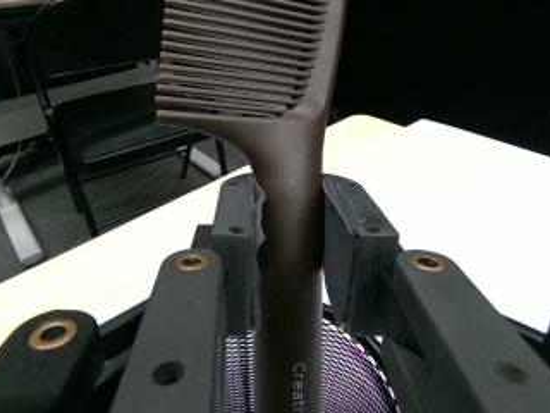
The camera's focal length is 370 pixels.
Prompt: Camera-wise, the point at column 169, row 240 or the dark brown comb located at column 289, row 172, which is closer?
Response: the dark brown comb located at column 289, row 172

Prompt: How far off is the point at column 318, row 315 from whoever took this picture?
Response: roughly 10.8 cm

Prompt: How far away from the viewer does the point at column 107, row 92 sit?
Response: roughly 118.7 cm

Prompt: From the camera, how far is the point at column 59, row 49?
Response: roughly 76.2 cm

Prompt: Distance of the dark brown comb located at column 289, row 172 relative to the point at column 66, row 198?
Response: roughly 157.9 cm

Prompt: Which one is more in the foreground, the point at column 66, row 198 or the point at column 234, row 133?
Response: the point at column 234, row 133

